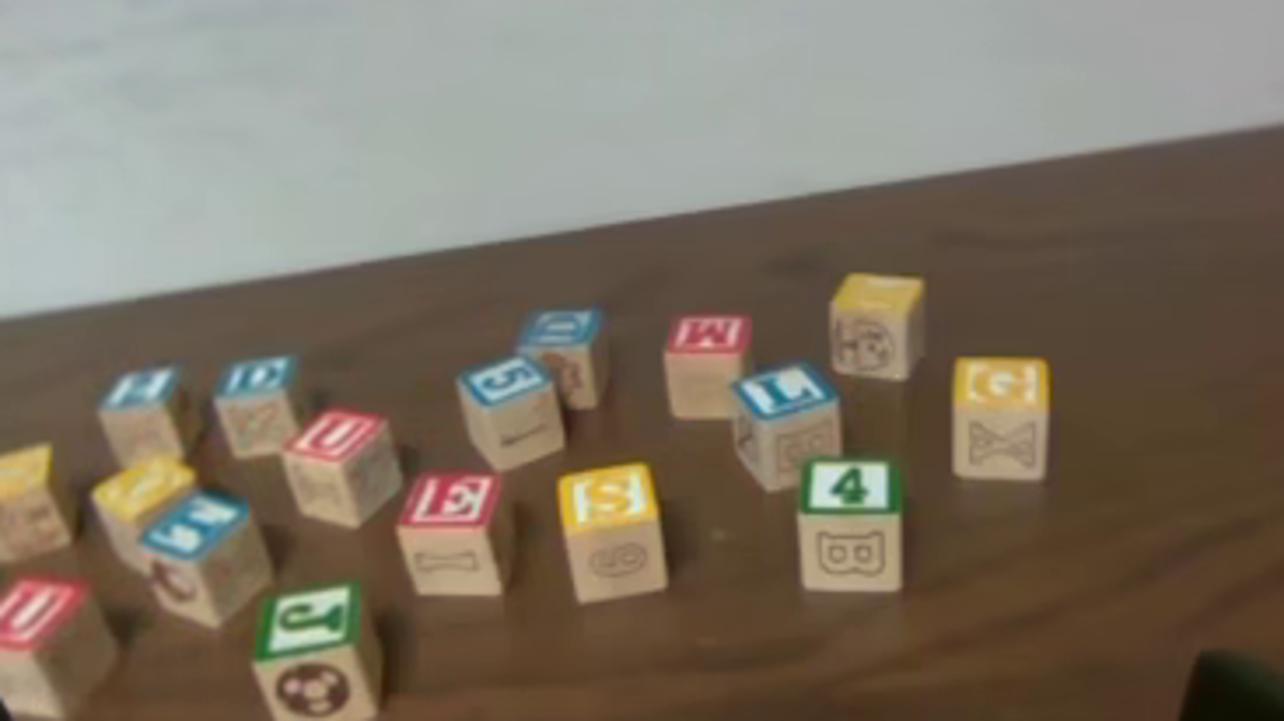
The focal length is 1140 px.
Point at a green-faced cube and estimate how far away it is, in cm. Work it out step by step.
Position in the image: (316, 656)
Edge pixels: (258, 671), (378, 647)
Size in the image = √((378 - 258)² + (671 - 647)²) = 122 px
Actual size ≈ 3.5 cm
Depth = focal length · actual size / size in the image = 1140 · 3.5 / 122 = 32.7 cm
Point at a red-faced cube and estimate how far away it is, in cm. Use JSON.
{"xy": [36, 645], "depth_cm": 34.5}
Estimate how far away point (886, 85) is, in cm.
58.7
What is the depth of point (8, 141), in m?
0.60
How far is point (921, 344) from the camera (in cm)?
45.5
